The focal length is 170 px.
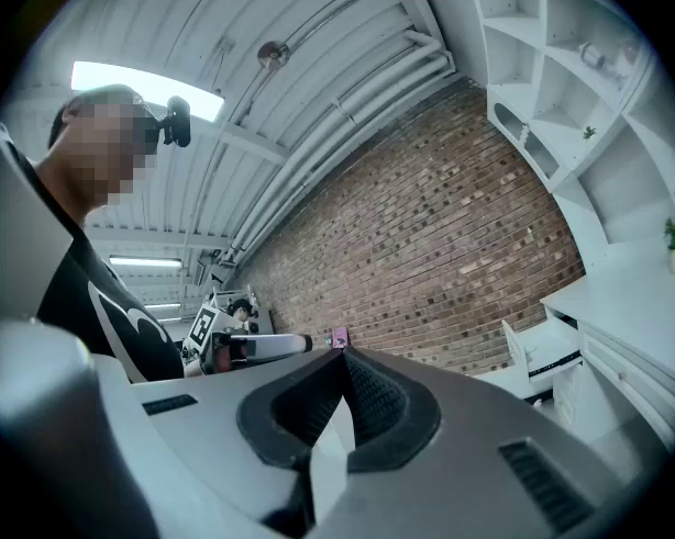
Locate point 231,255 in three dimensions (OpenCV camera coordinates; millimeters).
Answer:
(-1837, -241, 2606)

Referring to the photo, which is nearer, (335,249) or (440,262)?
(440,262)

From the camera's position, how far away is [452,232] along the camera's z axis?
98.5 cm

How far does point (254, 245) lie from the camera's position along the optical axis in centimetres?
276.1

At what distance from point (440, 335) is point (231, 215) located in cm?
299.6

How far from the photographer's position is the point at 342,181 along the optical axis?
1.583 m

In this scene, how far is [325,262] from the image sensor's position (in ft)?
5.592

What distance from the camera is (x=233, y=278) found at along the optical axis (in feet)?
11.626

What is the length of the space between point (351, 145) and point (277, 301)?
7.063 feet

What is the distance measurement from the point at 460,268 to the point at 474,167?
737 millimetres

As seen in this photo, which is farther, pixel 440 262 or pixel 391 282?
pixel 391 282

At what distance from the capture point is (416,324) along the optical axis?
113.8 cm

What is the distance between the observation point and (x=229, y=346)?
0.623 feet

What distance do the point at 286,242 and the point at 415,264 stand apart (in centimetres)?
164.5

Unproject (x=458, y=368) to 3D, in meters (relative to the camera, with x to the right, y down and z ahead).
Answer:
(0.854, 0.707, 0.916)

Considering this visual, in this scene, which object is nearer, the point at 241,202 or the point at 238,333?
the point at 238,333

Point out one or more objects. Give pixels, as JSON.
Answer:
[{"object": "drawer", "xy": [541, 345]}]

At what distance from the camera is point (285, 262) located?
2.165m
